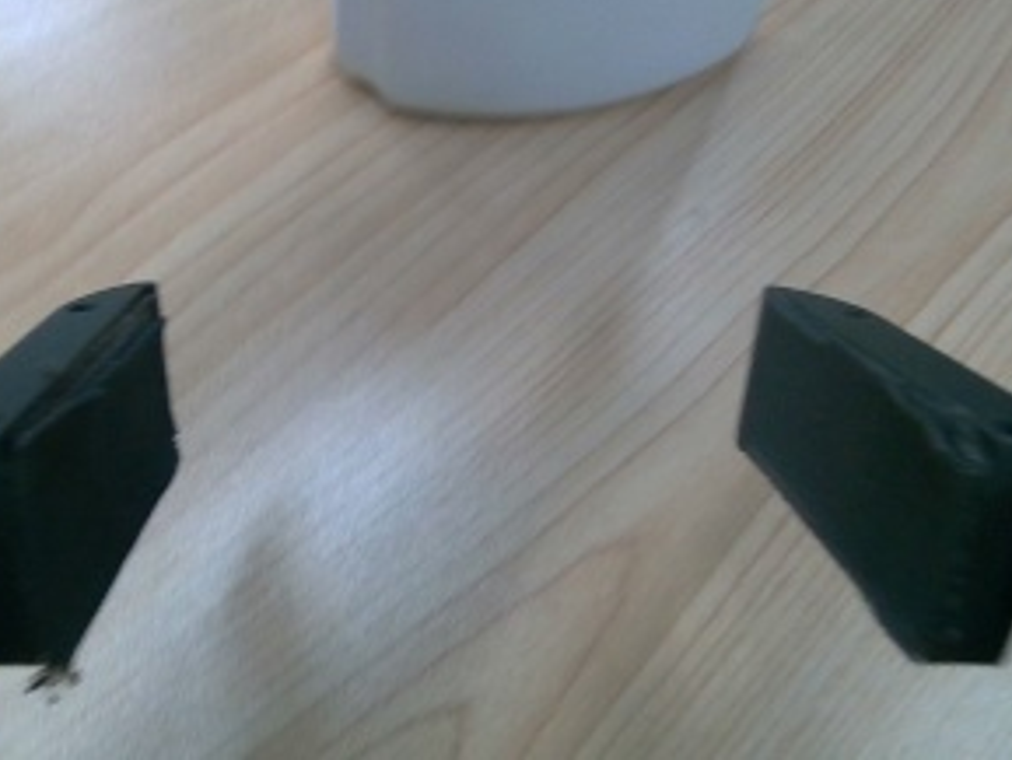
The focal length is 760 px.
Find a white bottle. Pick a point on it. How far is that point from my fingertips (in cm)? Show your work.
Where the fingertips would meet: pixel (477, 353), depth ≈ 11.2 cm
White bottle: pixel (562, 5), depth ≈ 15.1 cm
Forward = object depth - fingertip depth = 15.1 - 11.2 = 3.9 cm
Right of the fingertips ≈ 2.0 cm
Down from the fingertips ≈ -6.9 cm
Distance = √(forward² + right² + down²) = √(3.9² + 2.0² + (-6.9)²) = 8.2 cm
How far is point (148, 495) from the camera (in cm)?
9.5
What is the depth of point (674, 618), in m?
0.127
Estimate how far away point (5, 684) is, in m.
0.122
